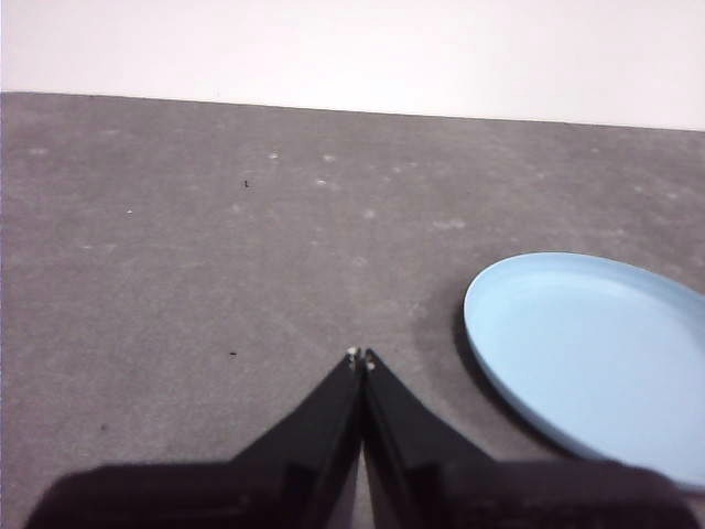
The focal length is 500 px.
The sideways correction needed to align the end effector with the light blue plate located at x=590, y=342 is 158 mm right.
The approach-axis offset between the TCP and the light blue plate is 203 mm.
